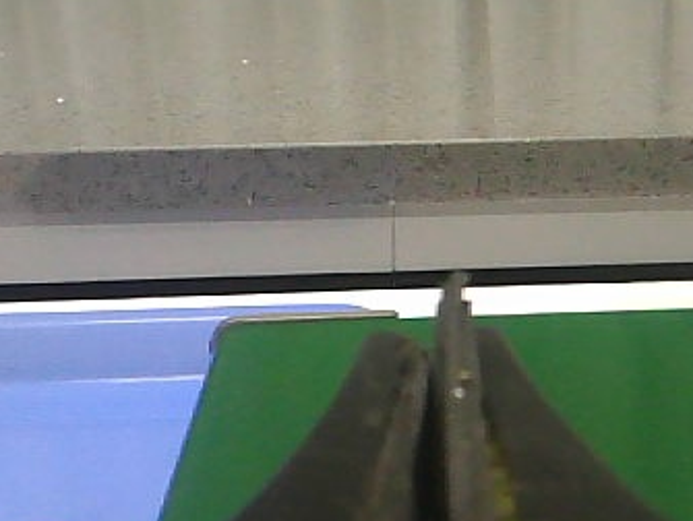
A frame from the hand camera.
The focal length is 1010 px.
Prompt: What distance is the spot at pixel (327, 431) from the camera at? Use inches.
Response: 3.5in.

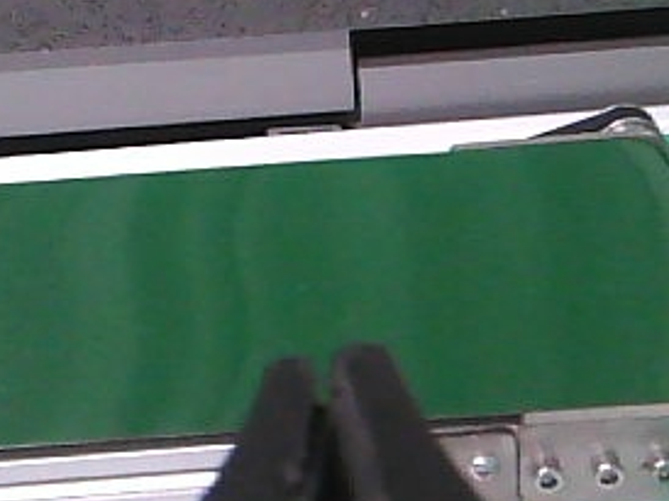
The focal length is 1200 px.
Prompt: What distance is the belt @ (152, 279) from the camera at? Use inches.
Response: 14.7in.

